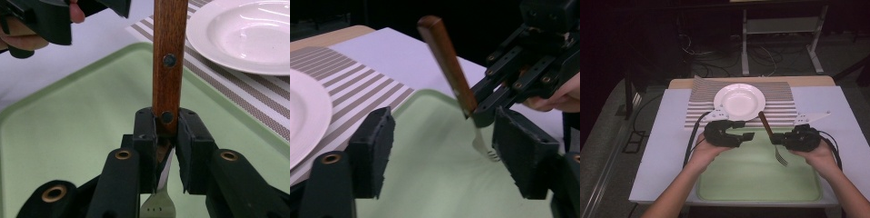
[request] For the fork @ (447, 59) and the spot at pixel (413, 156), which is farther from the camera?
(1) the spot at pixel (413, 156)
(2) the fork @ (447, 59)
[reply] (1)
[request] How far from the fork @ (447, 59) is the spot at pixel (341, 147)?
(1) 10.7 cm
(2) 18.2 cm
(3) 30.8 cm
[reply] (2)
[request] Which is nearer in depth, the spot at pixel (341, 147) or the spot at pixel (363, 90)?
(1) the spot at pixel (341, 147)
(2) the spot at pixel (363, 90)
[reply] (1)
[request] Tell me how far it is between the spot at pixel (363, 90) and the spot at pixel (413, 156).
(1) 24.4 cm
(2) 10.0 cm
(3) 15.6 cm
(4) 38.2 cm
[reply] (3)
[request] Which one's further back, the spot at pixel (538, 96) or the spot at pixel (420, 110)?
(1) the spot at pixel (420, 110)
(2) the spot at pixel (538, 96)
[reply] (1)
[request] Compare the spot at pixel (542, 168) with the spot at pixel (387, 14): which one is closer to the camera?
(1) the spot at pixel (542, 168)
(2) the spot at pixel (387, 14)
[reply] (1)
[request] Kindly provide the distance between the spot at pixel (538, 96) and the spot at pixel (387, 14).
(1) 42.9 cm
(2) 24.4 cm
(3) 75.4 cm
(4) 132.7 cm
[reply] (4)
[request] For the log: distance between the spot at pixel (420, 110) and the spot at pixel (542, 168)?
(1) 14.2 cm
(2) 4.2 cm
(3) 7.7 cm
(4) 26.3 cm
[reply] (4)
